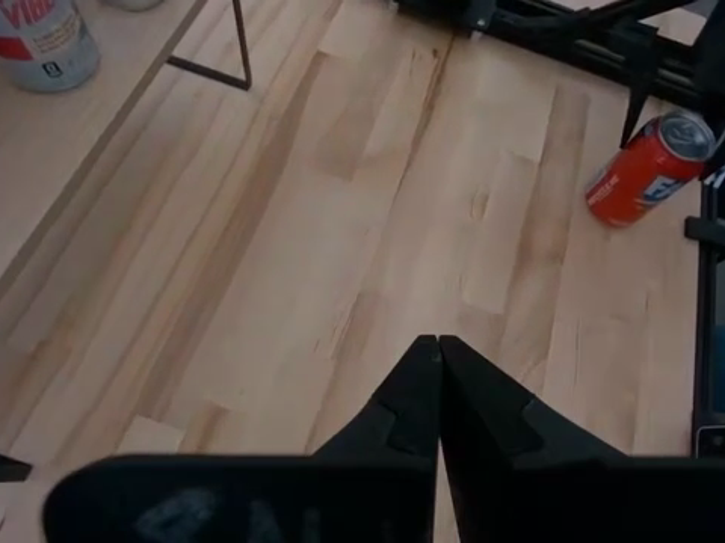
Does the can at pixel (659,160) fit in 9 cm of space side to side? Format: JSON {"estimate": true}
How far does the can at pixel (659,160) lie from the point of view of this shot? (in centimetres) No need to be exact. Format: JSON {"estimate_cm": 43}
